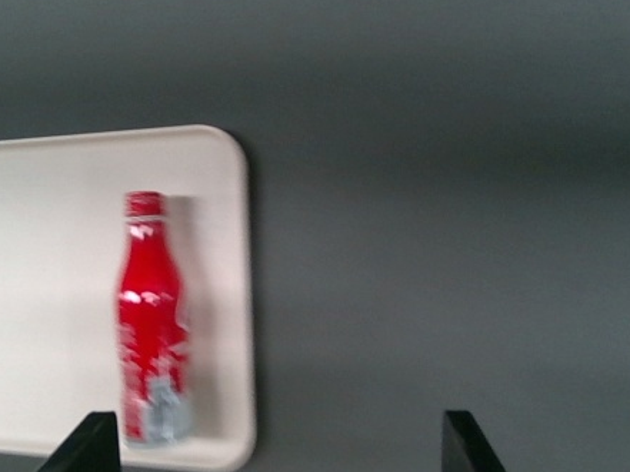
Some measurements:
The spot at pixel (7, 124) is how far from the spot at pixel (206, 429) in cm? 31.6 cm.
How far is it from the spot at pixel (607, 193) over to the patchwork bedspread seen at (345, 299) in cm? I can't see the patchwork bedspread here.
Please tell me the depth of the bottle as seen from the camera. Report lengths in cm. 40.6 cm.
